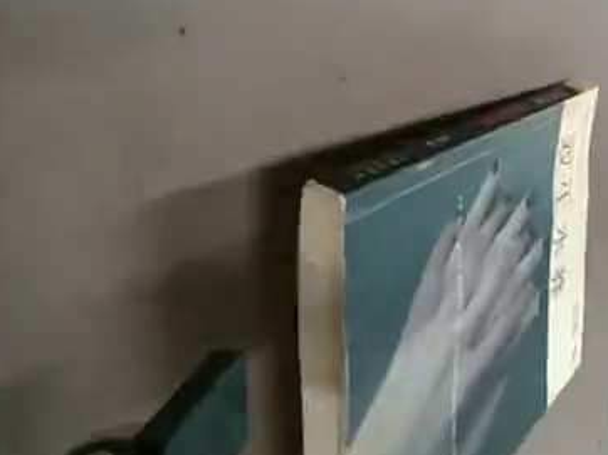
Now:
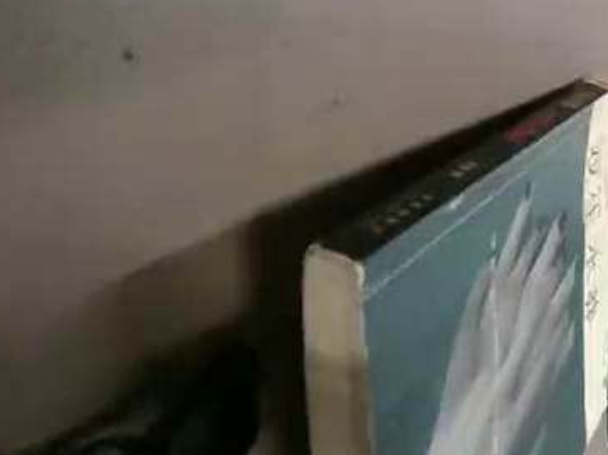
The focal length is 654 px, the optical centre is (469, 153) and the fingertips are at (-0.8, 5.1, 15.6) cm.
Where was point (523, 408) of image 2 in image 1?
[483, 355]
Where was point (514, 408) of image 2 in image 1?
[475, 352]
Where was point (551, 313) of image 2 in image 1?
[516, 278]
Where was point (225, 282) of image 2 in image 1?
[240, 215]
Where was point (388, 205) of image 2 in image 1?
[370, 160]
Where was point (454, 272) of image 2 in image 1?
[422, 220]
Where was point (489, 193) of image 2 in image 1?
[458, 162]
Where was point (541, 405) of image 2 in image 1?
[502, 357]
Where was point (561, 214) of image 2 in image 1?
[530, 193]
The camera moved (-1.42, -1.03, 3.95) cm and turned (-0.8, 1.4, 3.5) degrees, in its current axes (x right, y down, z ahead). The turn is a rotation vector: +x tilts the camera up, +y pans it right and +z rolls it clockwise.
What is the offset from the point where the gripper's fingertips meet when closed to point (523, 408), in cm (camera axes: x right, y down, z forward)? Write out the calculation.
Same point in image 1: (483, 355)
Lens distortion: small
Corrected for the turn = (483, 355) rotated by (0.8, -1.4, -3.5) degrees = (479, 344)
Disparity in y = 344 - 408 = -64 px
Pixels from centre = 344 - 153 = 191 px
Depth = (focal length · move down - pixels from centre · move ahead) / disparity = (654 · (-1.03) - 191 · 3.95) / (-64) = (-673.62 - 754.45) / (-64) = -1428.07 / (-64) = 22.3 cm
Right of the camera = (x - centre x) · depth / focal length = (523 - 469) · 22.3 / 654 = 1.8 cm
Down from the camera = (y - centre y) · depth / focal length = (408 - 153) · 22.3 / 654 = 8.7 cm
From the fingertips = (right, down, depth) - fingertips = (1.8, 8.7, 22.3) - (-0.8, 5.1, 15.6) = (2.6, 3.6, 6.7) cm
Would closing now pinch that exact spot? no
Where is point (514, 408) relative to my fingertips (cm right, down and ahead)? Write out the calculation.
Same point in image 1: (475, 352)
Lens distortion: small
Corrected for the turn = (475, 352) rotated by (0.8, -1.4, -3.5) degrees = (471, 342)
Disparity in y = 342 - 408 = -66 px
Pixels from centre = 342 - 153 = 189 px
Depth = (focal length · move down - pixels from centre · move ahead) / disparity = (654 · (-1.03) - 189 · 3.95) / (-66) = (-673.62 - 746.55) / (-66) = -1420.17 / (-66) = 21.5 cm
Right of the camera = (x - centre x) · depth / focal length = (514 - 469) · 21.5 / 654 = 1.5 cm
Down from the camera = (y - centre y) · depth / focal length = (408 - 153) · 21.5 / 654 = 8.4 cm
From the fingertips = (right, down, depth) - fingertips = (1.5, 8.4, 21.5) - (-0.8, 5.1, 15.6) = (2.3, 3.3, 5.9) cm
Would closing now pinch that exact spot? no
